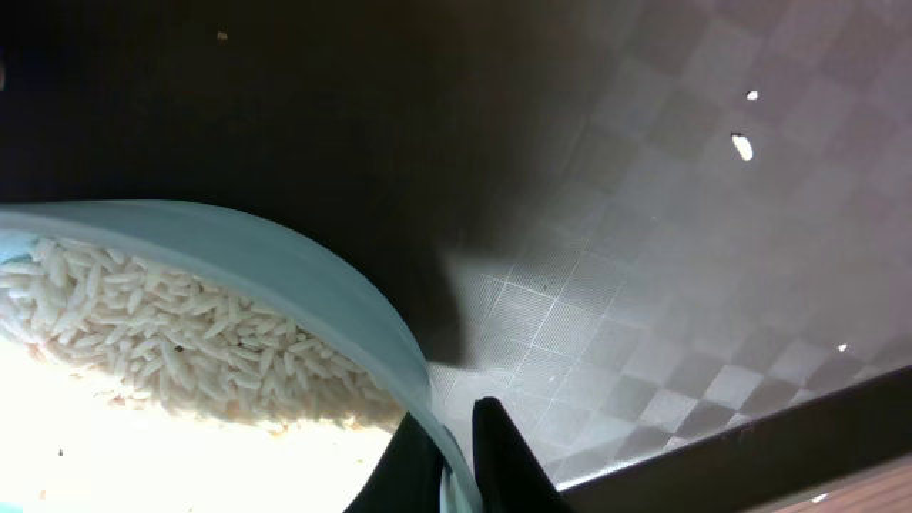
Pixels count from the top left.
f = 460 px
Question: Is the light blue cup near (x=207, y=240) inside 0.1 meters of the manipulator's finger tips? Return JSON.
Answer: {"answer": true}

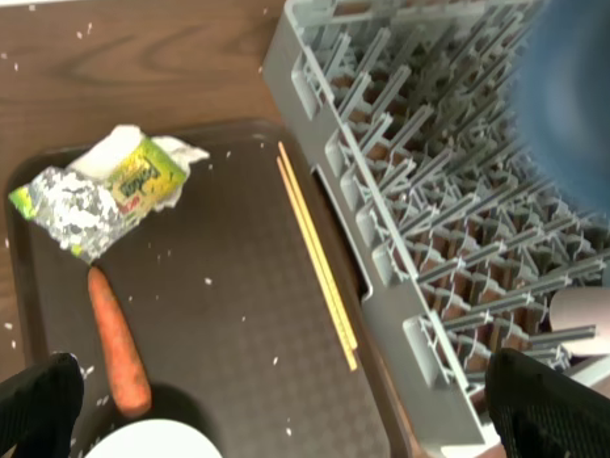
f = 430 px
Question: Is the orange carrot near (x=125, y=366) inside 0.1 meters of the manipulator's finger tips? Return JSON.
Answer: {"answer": false}

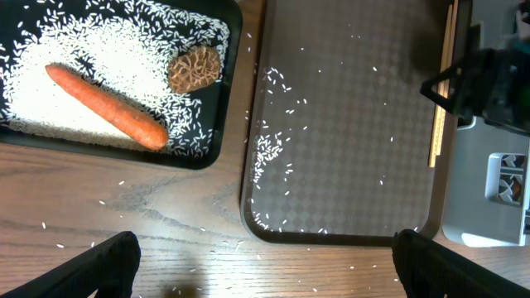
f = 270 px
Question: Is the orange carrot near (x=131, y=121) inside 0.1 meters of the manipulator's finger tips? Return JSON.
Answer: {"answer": false}

